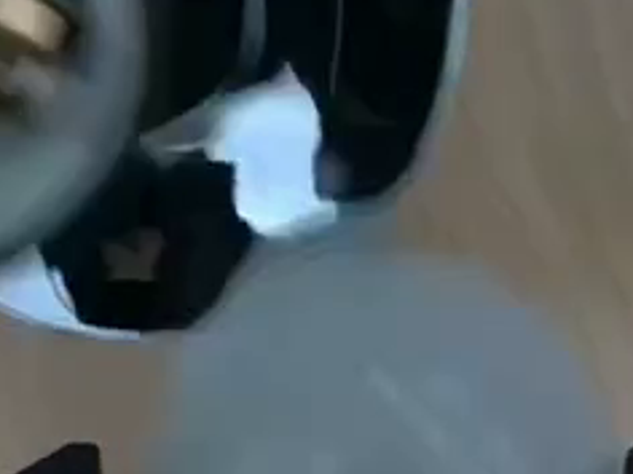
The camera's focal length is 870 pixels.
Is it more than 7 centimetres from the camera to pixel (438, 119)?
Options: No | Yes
Yes
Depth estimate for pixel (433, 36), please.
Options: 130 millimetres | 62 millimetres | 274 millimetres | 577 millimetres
130 millimetres
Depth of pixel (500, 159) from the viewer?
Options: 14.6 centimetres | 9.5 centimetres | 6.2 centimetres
14.6 centimetres
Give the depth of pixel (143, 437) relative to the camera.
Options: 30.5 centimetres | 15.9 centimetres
15.9 centimetres
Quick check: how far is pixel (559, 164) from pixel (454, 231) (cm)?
2.0 centimetres
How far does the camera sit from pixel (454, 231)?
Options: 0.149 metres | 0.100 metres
0.149 metres
